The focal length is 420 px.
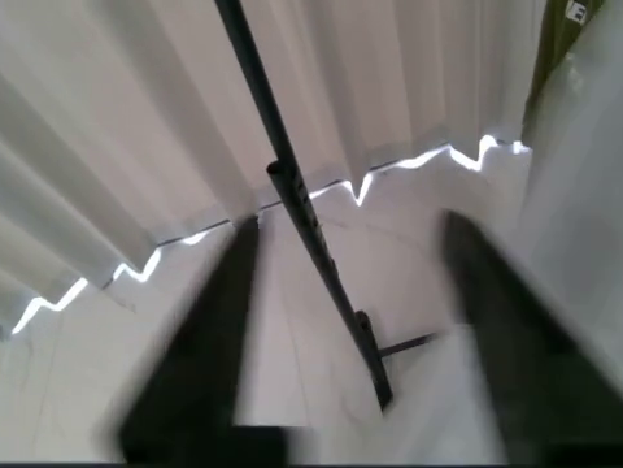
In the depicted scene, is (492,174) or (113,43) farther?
(492,174)

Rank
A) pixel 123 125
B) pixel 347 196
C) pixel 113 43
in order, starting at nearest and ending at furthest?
1. pixel 113 43
2. pixel 123 125
3. pixel 347 196

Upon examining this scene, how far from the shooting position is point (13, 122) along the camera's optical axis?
1063 millimetres

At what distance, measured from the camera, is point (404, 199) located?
4.484 feet

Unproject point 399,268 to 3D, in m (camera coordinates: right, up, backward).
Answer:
(0.259, -0.102, -1.240)

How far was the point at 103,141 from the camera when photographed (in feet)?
3.89

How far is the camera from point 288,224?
4.658 ft

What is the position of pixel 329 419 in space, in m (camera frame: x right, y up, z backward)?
(0.043, -0.454, -1.026)

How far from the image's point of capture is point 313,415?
1043 mm

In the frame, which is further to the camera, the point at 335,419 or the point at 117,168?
the point at 117,168

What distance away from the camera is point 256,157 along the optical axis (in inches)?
54.01

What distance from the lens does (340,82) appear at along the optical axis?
1.18 meters

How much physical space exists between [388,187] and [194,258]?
0.71 meters

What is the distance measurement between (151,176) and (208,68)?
0.39 metres

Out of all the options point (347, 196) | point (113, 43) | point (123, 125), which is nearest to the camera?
point (113, 43)

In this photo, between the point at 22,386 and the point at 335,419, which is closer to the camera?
the point at 335,419

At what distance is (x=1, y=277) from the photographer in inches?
54.18

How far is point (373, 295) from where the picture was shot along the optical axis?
3.974 feet

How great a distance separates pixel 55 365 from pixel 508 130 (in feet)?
5.41

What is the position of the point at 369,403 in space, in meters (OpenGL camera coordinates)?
(0.142, -0.416, -1.025)

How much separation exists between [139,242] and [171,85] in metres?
0.61

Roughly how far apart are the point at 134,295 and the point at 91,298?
0.566ft

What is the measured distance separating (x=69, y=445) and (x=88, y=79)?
970mm
